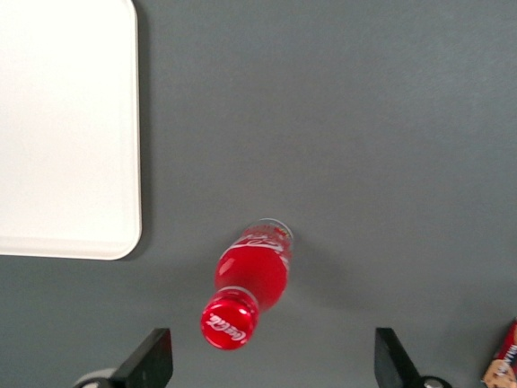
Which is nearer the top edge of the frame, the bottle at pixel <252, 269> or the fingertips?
The bottle at pixel <252, 269>
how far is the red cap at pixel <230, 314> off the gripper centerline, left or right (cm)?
Left 2.4 centimetres
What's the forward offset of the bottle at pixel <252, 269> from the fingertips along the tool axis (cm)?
8.4 centimetres
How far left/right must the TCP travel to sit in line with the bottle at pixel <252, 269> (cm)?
Left 1.7 centimetres
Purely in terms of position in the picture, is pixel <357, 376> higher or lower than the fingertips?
Lower
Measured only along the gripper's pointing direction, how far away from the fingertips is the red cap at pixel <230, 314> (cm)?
3.4 centimetres
